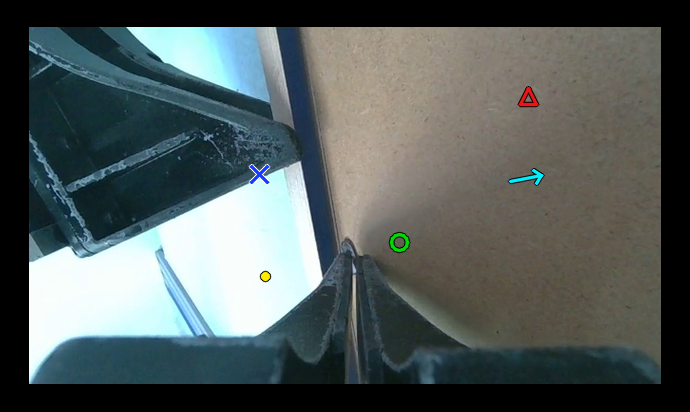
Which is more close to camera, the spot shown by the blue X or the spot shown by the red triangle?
The spot shown by the red triangle sits closer.
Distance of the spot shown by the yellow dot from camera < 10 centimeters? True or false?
false
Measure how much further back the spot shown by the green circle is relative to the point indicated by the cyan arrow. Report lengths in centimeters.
Just about 4.5 centimeters.
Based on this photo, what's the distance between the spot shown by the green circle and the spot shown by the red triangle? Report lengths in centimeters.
Estimated: 6.3 centimeters.
